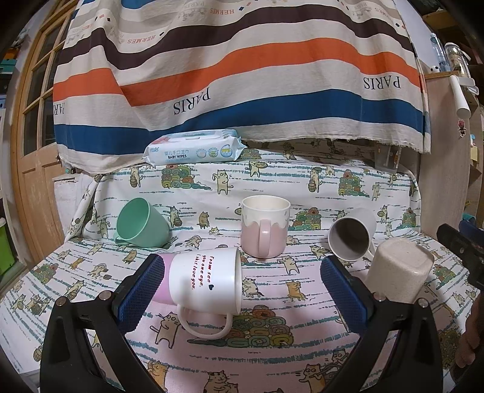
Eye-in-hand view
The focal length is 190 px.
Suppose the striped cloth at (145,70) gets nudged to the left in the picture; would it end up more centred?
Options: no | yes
no
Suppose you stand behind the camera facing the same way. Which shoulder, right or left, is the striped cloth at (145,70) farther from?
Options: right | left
right
